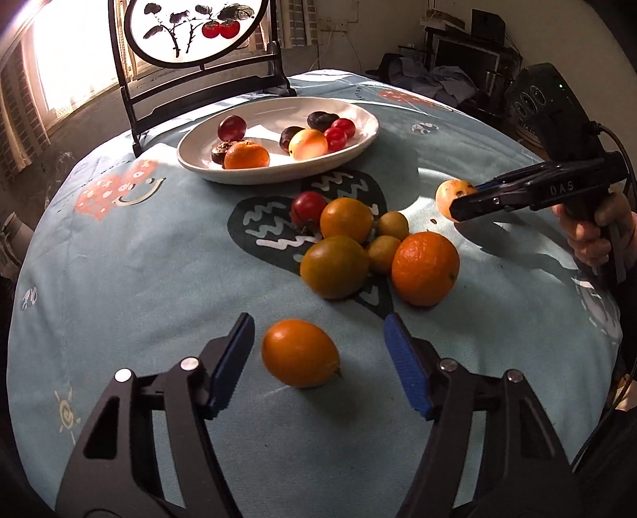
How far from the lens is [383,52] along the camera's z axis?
3.572ft

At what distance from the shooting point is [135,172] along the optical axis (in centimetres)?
27.9

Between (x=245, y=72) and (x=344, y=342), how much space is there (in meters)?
1.21

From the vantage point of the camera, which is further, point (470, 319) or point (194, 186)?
point (194, 186)

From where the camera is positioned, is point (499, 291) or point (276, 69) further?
point (276, 69)

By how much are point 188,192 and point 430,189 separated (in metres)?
0.26

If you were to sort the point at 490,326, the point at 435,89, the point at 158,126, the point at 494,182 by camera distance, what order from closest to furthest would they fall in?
the point at 490,326 < the point at 494,182 < the point at 158,126 < the point at 435,89

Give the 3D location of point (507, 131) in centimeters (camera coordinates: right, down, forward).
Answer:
(103.5, -66.6, 92.1)

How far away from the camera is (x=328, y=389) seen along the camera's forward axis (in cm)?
11.9

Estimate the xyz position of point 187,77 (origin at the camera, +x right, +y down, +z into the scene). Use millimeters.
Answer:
(-270, -360, 351)

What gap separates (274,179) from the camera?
0.21 m

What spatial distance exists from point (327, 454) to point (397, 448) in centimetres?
3.7

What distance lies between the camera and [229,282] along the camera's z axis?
164mm

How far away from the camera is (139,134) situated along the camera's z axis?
359 millimetres

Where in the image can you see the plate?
(358, 150)

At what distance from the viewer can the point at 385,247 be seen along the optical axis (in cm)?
15.4

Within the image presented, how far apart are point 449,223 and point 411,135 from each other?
183 millimetres

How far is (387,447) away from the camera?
0.09 metres
